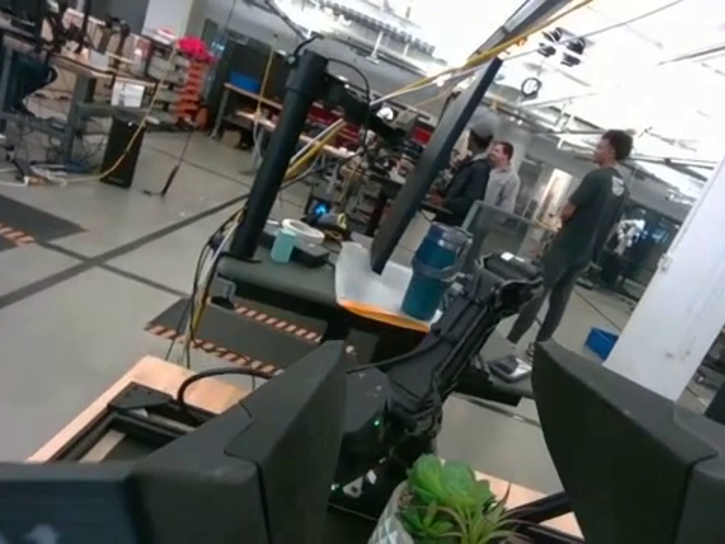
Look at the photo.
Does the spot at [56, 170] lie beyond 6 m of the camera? nope
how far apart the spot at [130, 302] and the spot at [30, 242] 0.71 m
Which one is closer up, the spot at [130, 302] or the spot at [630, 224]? the spot at [130, 302]
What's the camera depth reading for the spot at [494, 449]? 2.43 m
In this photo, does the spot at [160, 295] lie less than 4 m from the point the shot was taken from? yep
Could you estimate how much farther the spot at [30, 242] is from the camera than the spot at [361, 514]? 2.08 m
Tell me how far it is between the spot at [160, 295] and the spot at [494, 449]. 1.93 m
